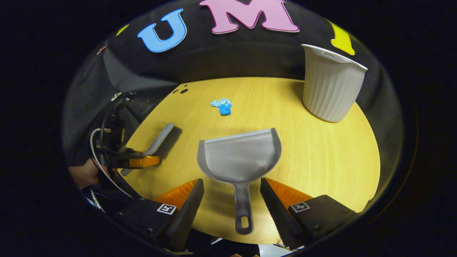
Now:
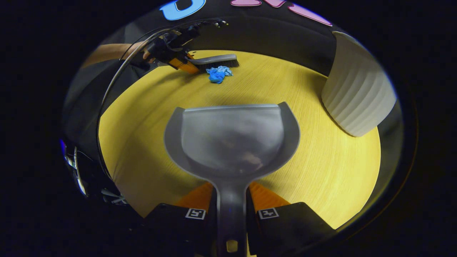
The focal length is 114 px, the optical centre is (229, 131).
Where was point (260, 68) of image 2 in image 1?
[252, 92]
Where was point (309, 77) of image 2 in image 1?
[291, 87]
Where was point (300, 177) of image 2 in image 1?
[308, 159]
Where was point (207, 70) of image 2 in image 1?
[212, 104]
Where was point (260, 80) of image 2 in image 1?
[257, 104]
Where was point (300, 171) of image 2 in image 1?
[307, 156]
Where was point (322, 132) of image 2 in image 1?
[312, 128]
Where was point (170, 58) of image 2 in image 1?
moved
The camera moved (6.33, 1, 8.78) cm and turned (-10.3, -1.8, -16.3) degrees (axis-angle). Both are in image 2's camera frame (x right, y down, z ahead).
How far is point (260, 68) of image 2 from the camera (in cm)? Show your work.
Match in image 1: (252, 92)
Lens distortion: too large to triangulate
Estimated depth ≈ 29.1 cm
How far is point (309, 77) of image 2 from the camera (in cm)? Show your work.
Match in image 1: (291, 87)
Lens distortion: too large to triangulate
Estimated depth ≈ 26.7 cm
